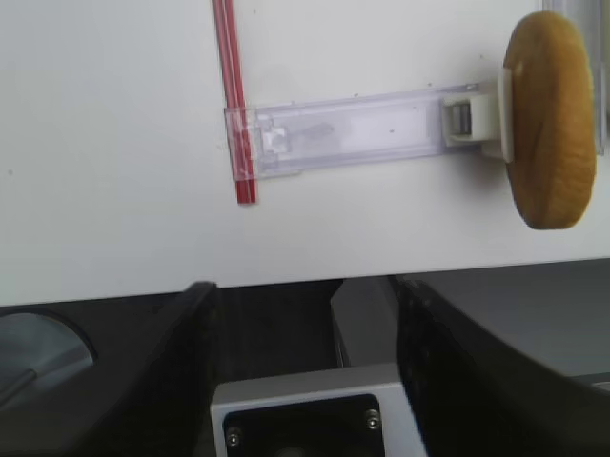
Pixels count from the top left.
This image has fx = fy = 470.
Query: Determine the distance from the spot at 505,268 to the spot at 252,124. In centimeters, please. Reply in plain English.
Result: Straight-line distance, the spot at 505,268 to the spot at 252,124: 16.1 centimeters.
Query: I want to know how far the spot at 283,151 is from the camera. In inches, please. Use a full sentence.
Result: The camera is separated from the spot at 283,151 by 9.9 inches.
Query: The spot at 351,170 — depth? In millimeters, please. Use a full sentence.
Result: The spot at 351,170 has a depth from the camera of 254 millimeters.
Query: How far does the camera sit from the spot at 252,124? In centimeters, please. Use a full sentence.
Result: The camera sees the spot at 252,124 at a depth of 25.1 centimeters.
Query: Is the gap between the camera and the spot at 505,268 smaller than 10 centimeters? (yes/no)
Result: No
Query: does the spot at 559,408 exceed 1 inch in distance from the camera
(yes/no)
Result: Yes
